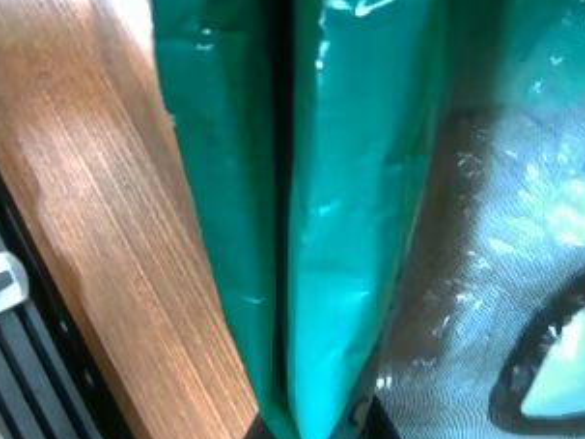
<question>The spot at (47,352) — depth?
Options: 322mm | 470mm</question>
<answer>322mm</answer>
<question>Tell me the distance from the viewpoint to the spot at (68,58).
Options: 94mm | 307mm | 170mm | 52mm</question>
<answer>307mm</answer>
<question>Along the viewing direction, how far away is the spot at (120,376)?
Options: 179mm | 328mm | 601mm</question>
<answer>328mm</answer>
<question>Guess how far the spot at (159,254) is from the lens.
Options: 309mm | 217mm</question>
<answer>309mm</answer>
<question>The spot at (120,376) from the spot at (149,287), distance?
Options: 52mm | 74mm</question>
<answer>52mm</answer>
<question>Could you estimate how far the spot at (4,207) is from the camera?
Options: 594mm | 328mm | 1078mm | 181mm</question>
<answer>328mm</answer>
